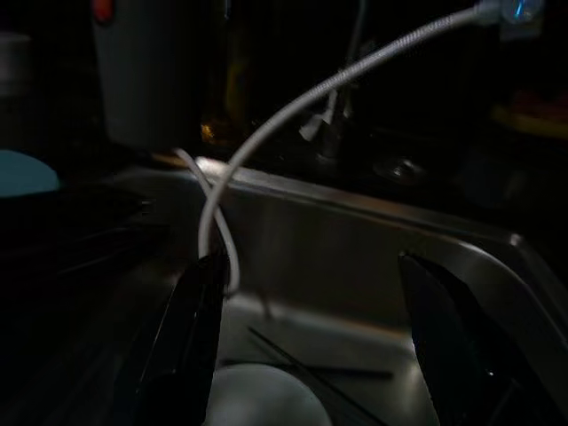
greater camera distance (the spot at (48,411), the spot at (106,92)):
spot at (106,92)
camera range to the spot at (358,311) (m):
0.487
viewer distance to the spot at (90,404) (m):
0.378
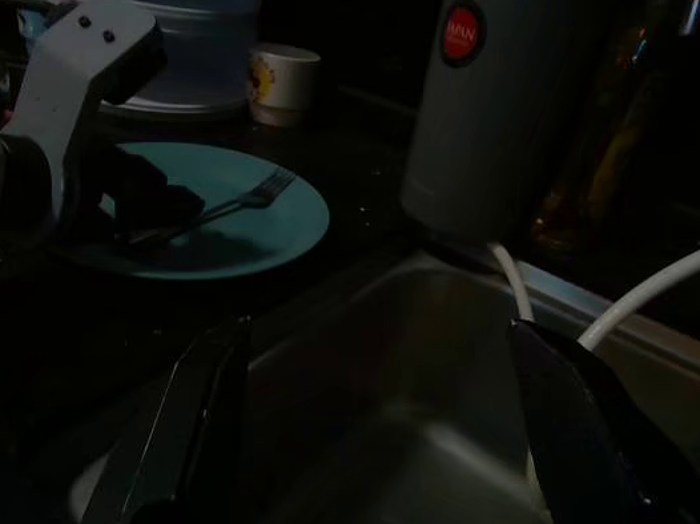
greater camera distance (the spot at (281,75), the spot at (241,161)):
spot at (281,75)
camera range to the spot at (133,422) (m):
0.076
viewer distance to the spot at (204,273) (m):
0.309
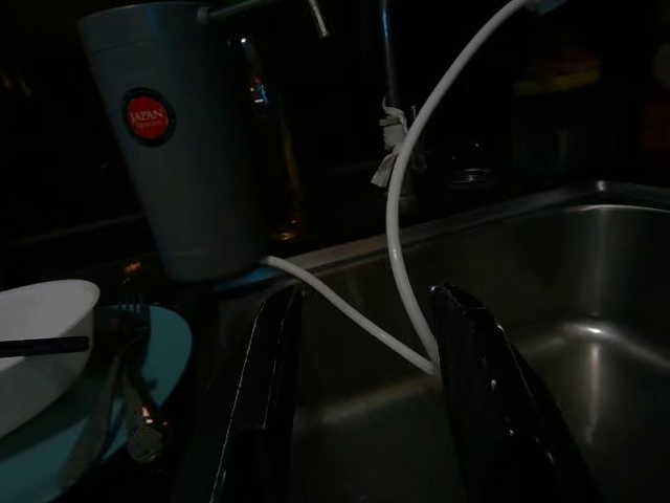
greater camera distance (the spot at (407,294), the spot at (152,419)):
spot at (407,294)
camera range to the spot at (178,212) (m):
0.381
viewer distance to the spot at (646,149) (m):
0.525
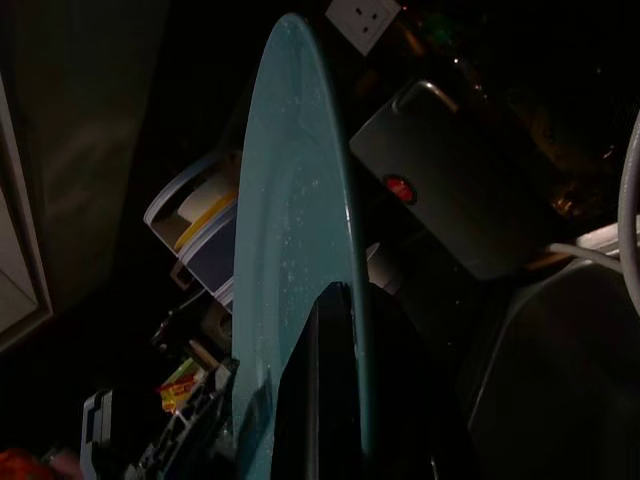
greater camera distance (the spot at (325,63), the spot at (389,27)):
spot at (389,27)
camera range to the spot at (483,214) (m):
0.433
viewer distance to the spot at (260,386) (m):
0.231
